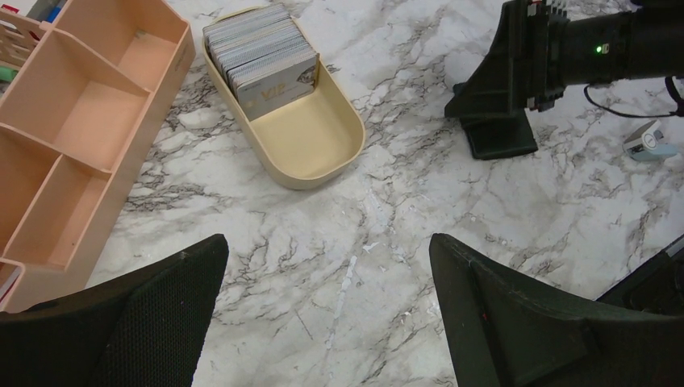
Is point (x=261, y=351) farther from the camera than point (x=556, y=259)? Nope
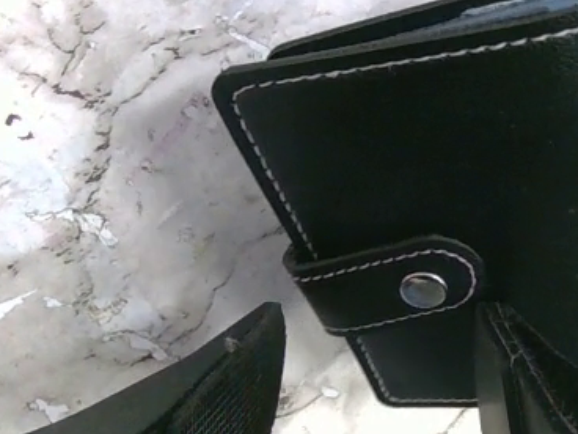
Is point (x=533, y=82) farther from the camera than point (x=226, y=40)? Nope
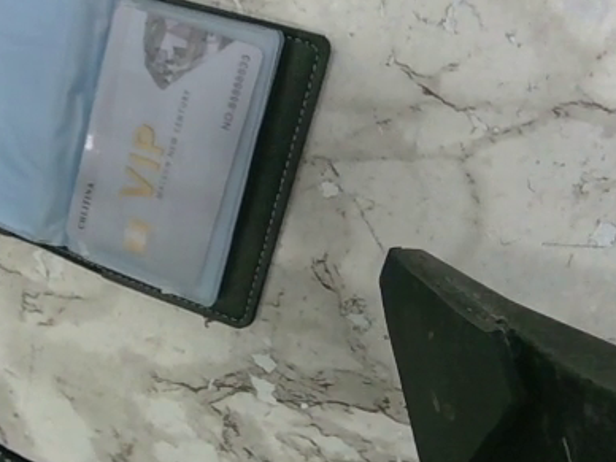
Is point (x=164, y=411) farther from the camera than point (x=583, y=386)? Yep
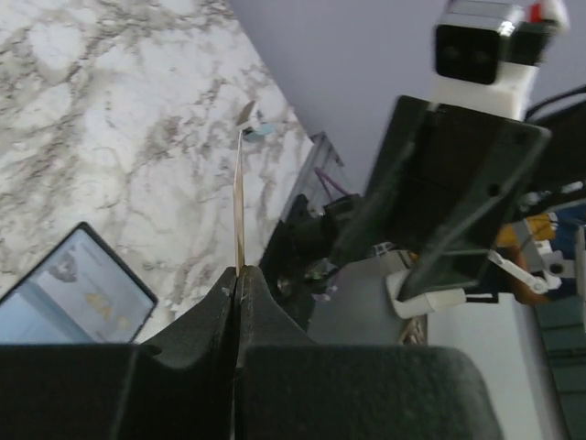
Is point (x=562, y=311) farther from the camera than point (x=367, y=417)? Yep
